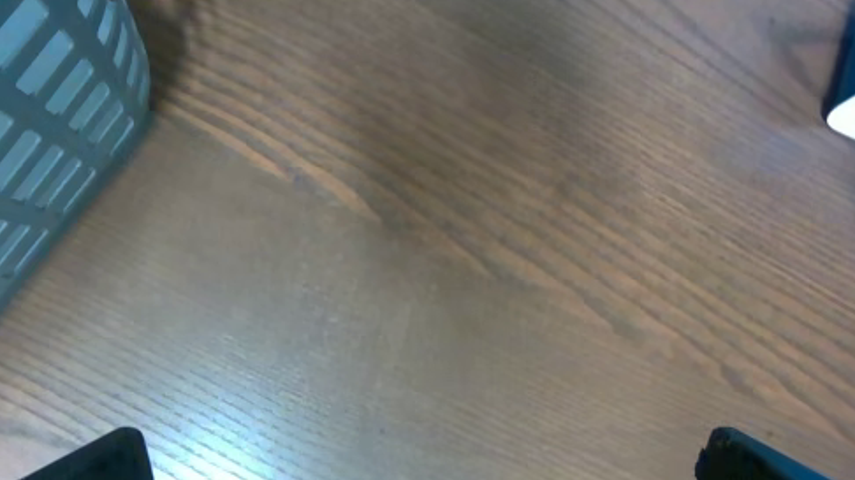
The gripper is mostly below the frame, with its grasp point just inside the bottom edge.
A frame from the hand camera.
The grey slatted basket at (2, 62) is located 17.6 centimeters from the end effector's fingertips.
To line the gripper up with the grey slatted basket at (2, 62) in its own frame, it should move 12.7 centimeters to the left and 5.1 centimeters up.
